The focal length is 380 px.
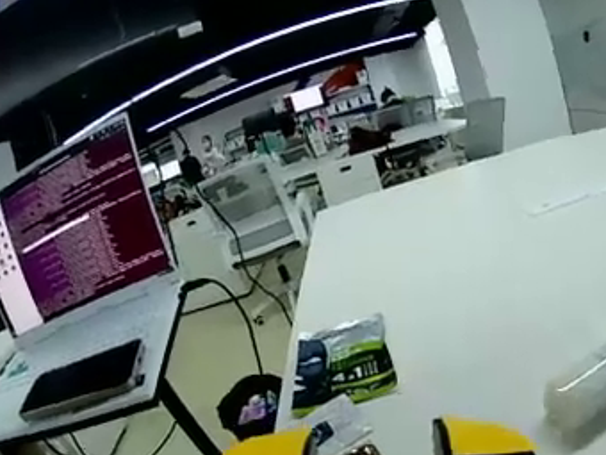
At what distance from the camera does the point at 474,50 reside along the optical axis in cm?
263.6

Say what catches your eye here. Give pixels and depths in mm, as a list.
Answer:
- open laptop [66, 241]: 475 mm
- green packet [343, 355]: 431 mm

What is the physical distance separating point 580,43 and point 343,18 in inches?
129.77

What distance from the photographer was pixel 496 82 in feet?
8.589

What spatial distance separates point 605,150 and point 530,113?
2.240 metres

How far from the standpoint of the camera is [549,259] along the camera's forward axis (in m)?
0.443

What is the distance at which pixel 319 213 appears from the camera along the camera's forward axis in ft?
4.001

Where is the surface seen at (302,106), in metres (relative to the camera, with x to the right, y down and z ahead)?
(-0.055, -1.703, 5.132)

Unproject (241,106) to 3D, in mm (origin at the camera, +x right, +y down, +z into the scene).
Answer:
(-930, -1733, 5204)

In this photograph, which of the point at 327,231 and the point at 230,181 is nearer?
the point at 327,231

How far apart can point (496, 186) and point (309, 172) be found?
1849 mm

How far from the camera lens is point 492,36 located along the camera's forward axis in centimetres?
252.4

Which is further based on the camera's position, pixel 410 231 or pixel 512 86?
pixel 512 86

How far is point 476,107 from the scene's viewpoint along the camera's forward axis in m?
2.178

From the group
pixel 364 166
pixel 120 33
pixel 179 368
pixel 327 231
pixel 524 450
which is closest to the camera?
pixel 524 450

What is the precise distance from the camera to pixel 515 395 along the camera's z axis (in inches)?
10.48

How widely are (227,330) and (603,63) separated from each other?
156.24 inches

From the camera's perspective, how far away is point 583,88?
2.839 meters
